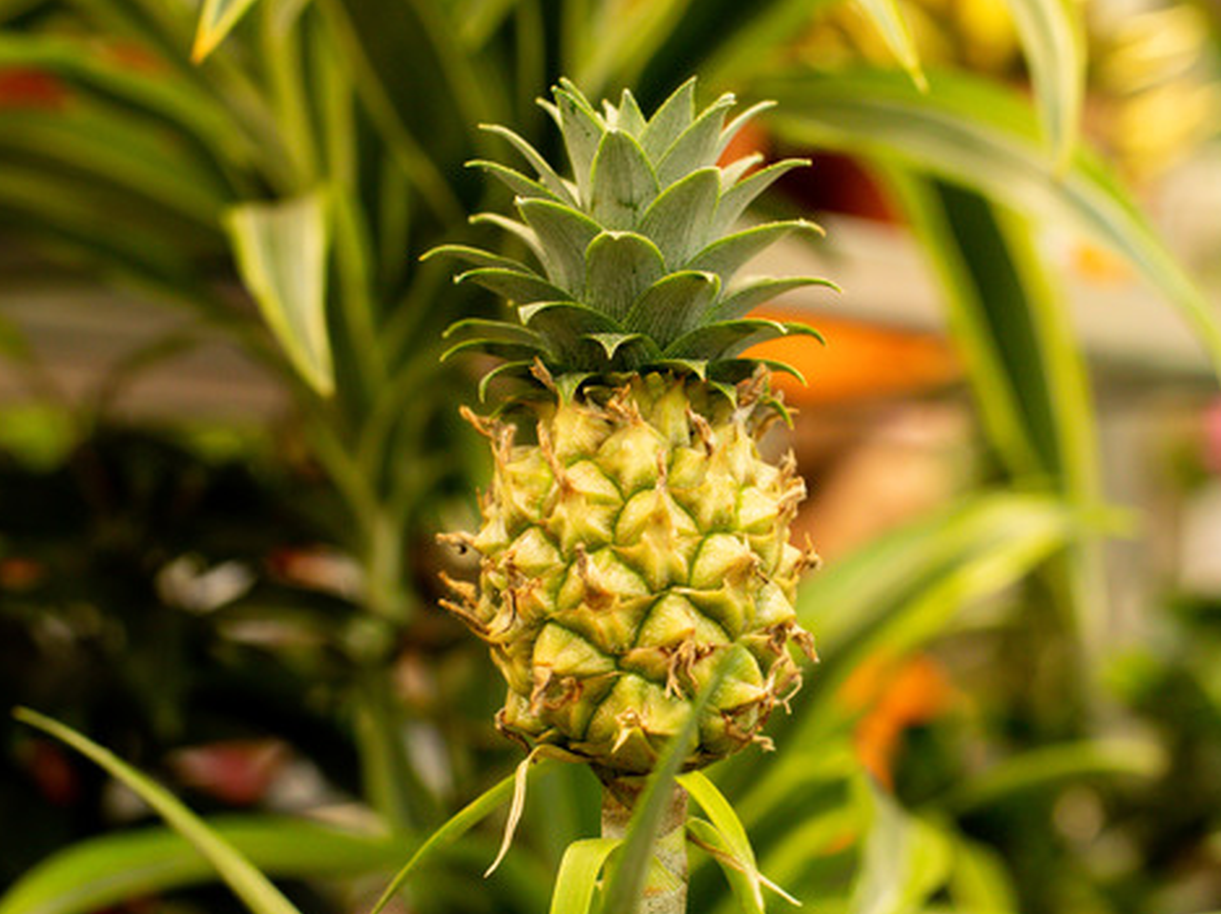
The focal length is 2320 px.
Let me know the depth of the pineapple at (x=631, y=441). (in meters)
About 0.549 meters.

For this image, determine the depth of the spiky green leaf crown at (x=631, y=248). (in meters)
About 0.543 meters.

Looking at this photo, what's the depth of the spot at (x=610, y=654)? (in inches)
About 21.4 inches.

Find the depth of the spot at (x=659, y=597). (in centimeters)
About 54.3 centimeters.

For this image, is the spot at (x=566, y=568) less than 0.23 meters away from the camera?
No.

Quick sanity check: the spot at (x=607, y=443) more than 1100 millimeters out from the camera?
No.

